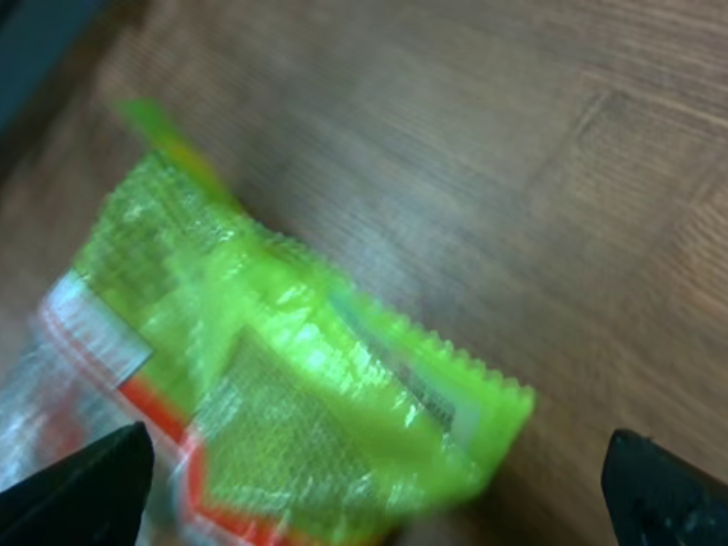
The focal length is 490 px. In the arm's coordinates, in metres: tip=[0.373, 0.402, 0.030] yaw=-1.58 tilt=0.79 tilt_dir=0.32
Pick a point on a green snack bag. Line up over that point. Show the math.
Green snack bag: pixel (337, 425)
Spot straight below the gripper: (387, 450)
Gap right in the picture ≈ -0.013 m
Gap up in the picture ≈ 0.005 m
Picture right, in the arm's axes = (cos(yaw), sin(yaw)) = (cos(-1.58), sin(-1.58)) = (-0.009, -1.000)
Picture up, in the arm's axes = (-sin(yaw), cos(yaw)) = (1.000, -0.009)
Move = gap right × picture right + gap up × picture up = -0.013 × (-0.009, -1.000) + 0.005 × (1.000, -0.009) = (0.005, 0.013) m
New position = tip + move = (0.373, 0.402) + (0.005, 0.013) = (0.378, 0.415) m
Length of the move = √(0.005² + 0.013²) = 0.014 m
Lined up already (within 0.02 m)? 0.014 < 0.02, so yes
